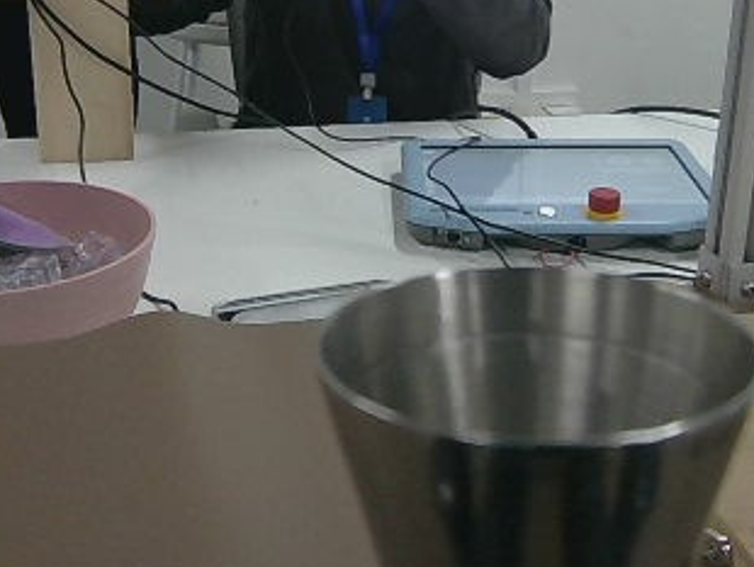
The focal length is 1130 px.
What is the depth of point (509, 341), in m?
0.145
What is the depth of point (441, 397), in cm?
14.2
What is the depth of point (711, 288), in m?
0.661
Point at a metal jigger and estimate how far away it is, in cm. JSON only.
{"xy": [541, 419], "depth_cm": 14.3}
